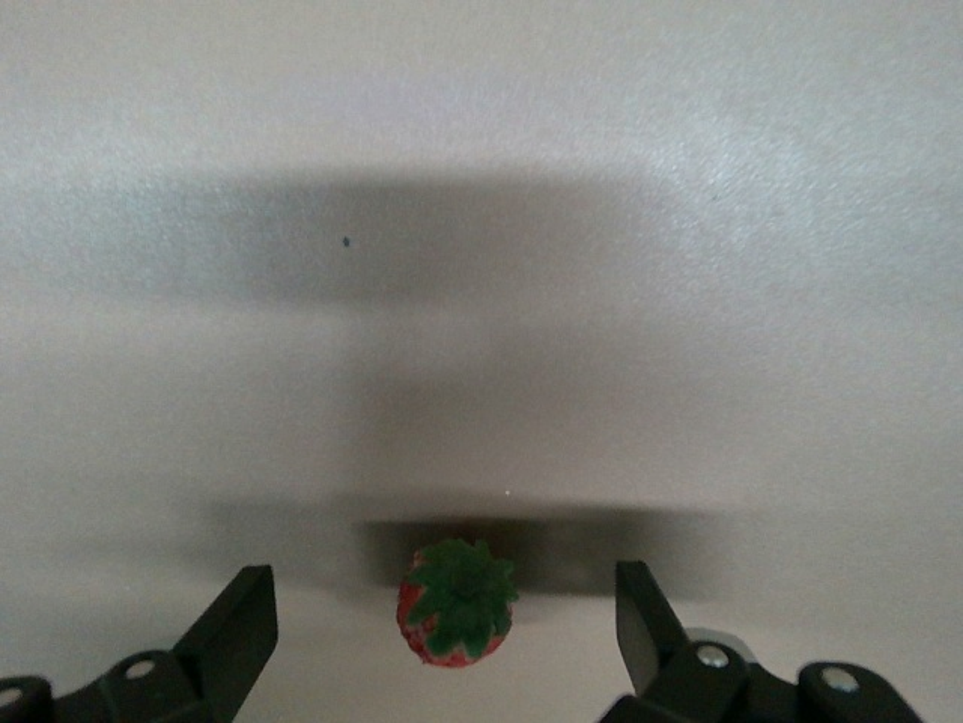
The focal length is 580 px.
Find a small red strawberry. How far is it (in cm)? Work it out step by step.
Location: (456, 595)
Endpoints: (457, 539), (457, 666)
Apparent size = 666 − 539 = 127 px
Physical size ≈ 3.0 cm
Distance = focal length × physical size ÷ apparent size = 580 × 3.0 ÷ 127 = 13.7 cm
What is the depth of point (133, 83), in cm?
14.1
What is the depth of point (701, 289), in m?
0.137
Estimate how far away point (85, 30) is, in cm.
13.9
